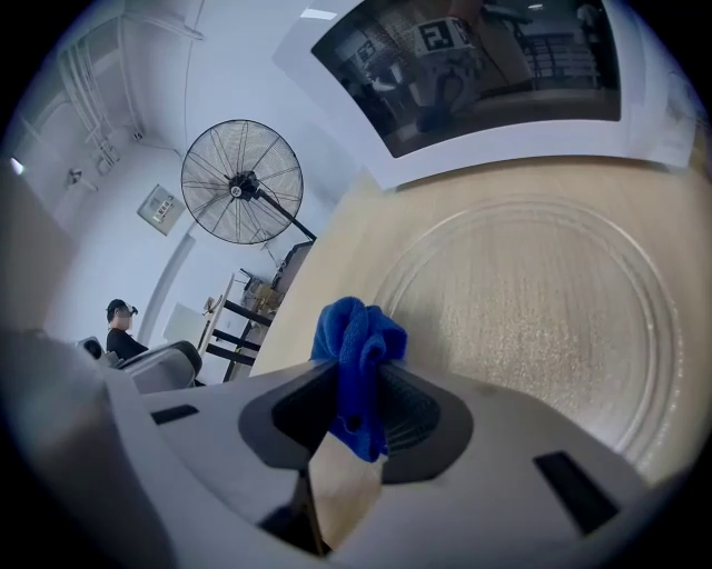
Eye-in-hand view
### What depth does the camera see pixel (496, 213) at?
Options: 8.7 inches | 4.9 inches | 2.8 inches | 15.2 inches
4.9 inches

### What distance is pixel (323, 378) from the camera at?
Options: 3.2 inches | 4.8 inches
3.2 inches

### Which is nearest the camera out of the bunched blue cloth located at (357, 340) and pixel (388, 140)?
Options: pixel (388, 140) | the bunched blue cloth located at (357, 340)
the bunched blue cloth located at (357, 340)

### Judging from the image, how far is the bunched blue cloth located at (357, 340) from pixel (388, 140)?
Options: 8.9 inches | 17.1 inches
8.9 inches

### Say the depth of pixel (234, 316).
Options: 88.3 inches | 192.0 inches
88.3 inches

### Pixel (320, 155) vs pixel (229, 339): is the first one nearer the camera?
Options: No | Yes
Yes

